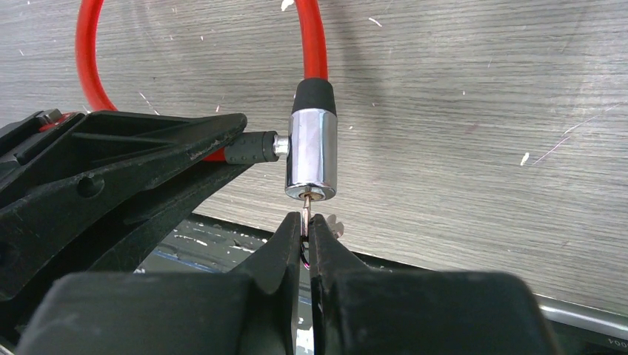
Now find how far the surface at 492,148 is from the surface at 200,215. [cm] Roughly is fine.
~28 centimetres
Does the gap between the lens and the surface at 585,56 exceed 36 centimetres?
No
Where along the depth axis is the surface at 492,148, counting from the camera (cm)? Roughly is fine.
~20 centimetres
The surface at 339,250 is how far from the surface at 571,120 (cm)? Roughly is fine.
~17 centimetres
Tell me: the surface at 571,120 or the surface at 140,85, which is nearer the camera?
The surface at 571,120
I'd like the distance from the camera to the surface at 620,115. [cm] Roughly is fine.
~16 centimetres
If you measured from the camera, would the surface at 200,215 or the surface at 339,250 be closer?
The surface at 339,250
